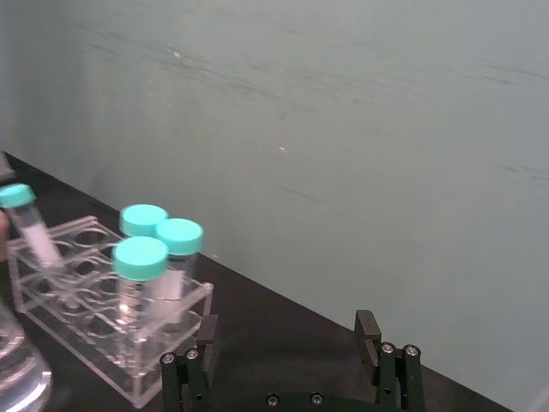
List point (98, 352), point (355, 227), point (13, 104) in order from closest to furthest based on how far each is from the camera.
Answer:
point (98, 352)
point (355, 227)
point (13, 104)

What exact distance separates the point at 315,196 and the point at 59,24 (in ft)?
2.80

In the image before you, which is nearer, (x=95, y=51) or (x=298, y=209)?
(x=298, y=209)

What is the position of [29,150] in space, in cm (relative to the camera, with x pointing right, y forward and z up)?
(-88.3, 121.2, 20.5)

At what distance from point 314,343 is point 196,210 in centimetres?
64.2

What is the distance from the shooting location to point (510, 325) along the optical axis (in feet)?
2.04

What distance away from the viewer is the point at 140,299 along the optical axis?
8.86 inches

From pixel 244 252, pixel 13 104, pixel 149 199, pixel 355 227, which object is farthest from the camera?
pixel 13 104

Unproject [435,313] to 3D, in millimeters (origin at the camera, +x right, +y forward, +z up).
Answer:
(334, 692, -220)

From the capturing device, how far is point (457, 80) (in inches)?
21.27

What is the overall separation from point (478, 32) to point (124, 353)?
62.2cm

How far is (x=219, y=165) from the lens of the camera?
0.83 meters

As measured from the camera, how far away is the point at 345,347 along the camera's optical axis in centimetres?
34.2

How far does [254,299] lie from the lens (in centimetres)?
38.2

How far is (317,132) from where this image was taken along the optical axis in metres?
0.69

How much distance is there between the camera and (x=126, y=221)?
0.25 m

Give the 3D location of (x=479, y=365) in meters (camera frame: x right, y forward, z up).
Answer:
(0.421, 0.684, -0.324)

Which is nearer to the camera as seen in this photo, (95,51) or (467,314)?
(467,314)

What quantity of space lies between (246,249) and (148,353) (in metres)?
0.63

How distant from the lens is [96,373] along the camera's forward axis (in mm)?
266

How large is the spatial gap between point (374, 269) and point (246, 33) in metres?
0.56

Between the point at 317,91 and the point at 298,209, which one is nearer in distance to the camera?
the point at 317,91

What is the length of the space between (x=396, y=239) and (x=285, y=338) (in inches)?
16.49
